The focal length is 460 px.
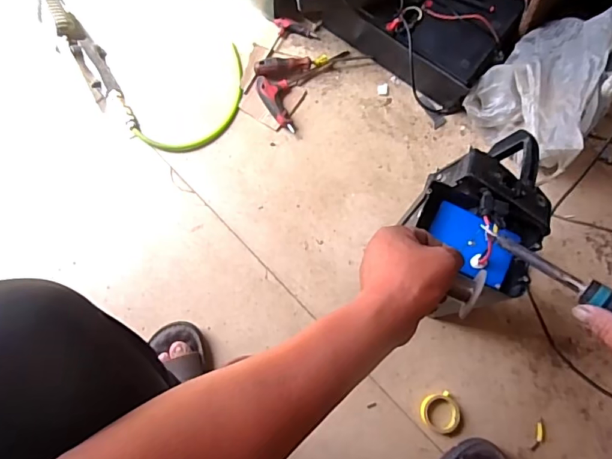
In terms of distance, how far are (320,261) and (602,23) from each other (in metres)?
0.560

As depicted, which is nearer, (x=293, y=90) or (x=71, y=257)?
(x=71, y=257)

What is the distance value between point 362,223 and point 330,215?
0.057 m

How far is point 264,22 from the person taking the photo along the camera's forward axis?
36.13 inches

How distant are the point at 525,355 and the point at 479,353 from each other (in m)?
0.076

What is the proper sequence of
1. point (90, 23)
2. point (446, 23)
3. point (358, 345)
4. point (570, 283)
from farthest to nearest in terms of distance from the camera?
point (90, 23), point (446, 23), point (570, 283), point (358, 345)

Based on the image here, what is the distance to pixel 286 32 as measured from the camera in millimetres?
925

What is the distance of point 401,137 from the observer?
88.0 cm

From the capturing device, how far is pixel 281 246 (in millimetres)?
803

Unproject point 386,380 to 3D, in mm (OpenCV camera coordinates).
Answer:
(130, 245, 752)

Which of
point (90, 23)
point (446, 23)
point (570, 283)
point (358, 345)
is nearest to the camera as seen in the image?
point (358, 345)

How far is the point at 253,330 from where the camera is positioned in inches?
30.10

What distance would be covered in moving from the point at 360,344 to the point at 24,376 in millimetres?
219

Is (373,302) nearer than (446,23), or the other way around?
(373,302)

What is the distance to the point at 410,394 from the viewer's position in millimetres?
748

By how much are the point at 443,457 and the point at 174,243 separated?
554 millimetres

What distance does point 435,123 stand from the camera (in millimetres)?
890

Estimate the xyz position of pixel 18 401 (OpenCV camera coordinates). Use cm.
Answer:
(-16.7, 10.0, 26.1)

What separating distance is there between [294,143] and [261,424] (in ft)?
2.088

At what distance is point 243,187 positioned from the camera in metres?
0.833

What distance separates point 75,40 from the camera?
2.820 feet

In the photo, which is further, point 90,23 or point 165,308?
point 90,23

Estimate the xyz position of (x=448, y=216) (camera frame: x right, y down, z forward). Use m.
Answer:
(0.164, -0.015, 0.541)
